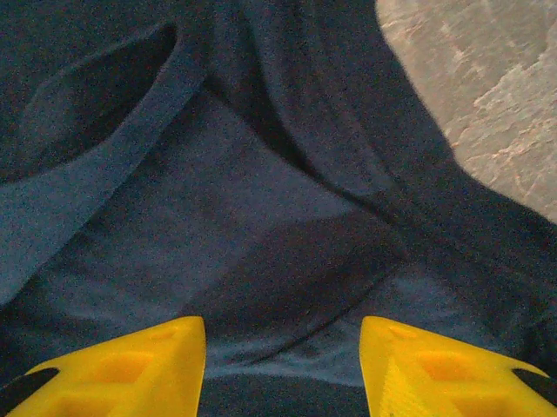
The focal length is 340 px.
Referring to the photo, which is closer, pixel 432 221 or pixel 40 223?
pixel 40 223

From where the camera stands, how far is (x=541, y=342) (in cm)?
14.1

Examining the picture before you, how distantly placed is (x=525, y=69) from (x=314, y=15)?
0.257 feet

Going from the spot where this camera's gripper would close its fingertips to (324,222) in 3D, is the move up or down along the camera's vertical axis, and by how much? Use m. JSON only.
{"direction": "up", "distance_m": 0.028}

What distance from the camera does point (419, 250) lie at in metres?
0.135

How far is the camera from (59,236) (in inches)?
4.60

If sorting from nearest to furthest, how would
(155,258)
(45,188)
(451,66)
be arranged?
(45,188)
(451,66)
(155,258)

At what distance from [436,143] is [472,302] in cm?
6.8

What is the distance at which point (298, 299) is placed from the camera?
136 mm

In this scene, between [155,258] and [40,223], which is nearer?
[40,223]

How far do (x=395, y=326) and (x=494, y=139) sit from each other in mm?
88

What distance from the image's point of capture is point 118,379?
0.072 metres

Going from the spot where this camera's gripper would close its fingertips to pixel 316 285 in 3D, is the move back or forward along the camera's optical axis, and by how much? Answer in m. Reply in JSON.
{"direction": "forward", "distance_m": 0.041}

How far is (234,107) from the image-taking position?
4.98 inches

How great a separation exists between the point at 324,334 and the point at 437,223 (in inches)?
2.43

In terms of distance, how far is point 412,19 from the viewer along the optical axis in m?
0.119

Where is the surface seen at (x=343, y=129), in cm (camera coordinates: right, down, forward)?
(2.2, -2.8, 12.5)

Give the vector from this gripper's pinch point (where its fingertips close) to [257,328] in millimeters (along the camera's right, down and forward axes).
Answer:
(-11, 15, 45)

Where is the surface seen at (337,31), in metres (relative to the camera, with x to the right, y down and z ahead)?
(0.020, -0.062, 0.120)

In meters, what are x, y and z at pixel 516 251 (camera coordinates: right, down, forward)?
(0.093, 0.018, 0.134)

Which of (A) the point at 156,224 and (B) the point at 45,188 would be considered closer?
(B) the point at 45,188

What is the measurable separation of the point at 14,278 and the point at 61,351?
0.048 metres

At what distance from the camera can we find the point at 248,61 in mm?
123

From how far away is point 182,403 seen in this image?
7.4 centimetres

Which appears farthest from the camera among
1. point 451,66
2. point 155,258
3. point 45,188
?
point 155,258

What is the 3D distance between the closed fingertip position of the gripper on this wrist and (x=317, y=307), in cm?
4.0
